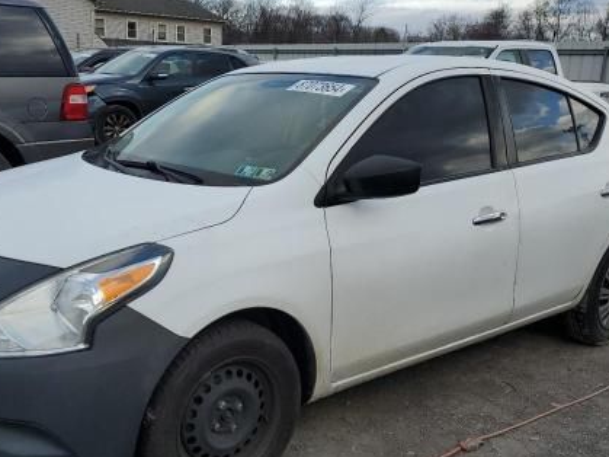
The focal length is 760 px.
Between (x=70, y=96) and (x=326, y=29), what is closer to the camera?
(x=70, y=96)

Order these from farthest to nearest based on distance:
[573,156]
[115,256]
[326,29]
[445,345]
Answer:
1. [326,29]
2. [573,156]
3. [445,345]
4. [115,256]

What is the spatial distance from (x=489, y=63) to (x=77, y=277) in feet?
8.39

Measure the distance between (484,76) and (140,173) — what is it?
183 centimetres

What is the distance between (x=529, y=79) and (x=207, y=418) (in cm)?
263

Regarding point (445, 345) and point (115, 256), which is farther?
point (445, 345)

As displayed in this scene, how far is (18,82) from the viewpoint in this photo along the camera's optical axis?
6.39 meters

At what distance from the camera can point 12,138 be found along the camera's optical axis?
20.9ft

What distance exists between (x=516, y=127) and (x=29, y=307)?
8.74 ft

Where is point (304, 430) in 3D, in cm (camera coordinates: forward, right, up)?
(347, 0, -93)

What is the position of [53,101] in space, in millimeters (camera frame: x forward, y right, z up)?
(6585, -2196, 1110)

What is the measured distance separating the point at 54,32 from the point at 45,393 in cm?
513

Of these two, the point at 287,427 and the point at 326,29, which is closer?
the point at 287,427

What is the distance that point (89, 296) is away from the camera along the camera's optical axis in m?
2.43

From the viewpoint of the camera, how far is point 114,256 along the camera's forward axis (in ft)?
8.28

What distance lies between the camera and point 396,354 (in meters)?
3.39

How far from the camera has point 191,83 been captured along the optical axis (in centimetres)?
1244

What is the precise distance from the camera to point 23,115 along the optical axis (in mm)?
6410

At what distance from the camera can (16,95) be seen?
6375 mm

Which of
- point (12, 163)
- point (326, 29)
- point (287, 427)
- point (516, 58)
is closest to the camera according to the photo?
point (287, 427)

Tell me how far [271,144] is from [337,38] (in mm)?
58363

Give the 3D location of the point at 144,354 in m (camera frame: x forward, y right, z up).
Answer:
(2.45, -0.52, -0.41)

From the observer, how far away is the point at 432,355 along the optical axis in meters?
3.63
